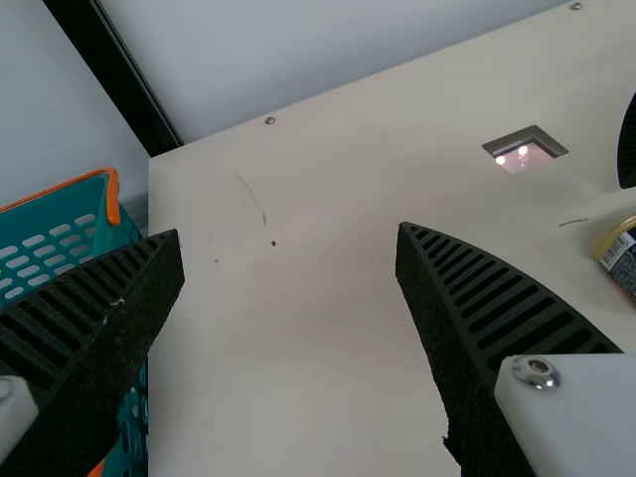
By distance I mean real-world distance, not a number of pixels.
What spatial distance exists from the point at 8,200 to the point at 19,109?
14.0 cm

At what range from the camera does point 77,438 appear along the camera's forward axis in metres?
0.077

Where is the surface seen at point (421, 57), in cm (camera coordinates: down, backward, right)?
(-23.7, -52.1, 14.0)

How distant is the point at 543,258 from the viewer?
0.995ft

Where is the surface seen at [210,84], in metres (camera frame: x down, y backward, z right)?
(-0.195, -0.510, -0.143)

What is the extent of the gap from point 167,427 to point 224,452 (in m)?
0.051

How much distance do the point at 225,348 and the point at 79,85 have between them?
1.234 feet

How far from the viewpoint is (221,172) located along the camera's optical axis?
457 millimetres

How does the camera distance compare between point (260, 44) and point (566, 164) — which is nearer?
point (566, 164)

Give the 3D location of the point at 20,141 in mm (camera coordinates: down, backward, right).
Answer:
(-115, -488, -379)

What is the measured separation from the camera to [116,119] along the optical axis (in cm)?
50.4

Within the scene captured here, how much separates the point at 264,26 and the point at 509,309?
49.3 centimetres

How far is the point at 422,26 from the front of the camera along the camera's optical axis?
53.7 centimetres

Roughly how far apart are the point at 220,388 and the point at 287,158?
257 mm

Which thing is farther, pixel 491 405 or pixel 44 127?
pixel 44 127

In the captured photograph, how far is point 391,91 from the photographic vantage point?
1.591ft

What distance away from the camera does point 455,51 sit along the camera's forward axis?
20.16 inches

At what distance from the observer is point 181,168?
477 mm

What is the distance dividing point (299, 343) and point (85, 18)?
0.393 meters

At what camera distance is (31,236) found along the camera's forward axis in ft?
1.466

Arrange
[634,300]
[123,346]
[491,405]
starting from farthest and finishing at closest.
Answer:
[634,300]
[123,346]
[491,405]

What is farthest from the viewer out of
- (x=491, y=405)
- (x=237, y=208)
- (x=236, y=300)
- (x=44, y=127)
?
(x=44, y=127)

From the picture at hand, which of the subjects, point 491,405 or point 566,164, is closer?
point 491,405
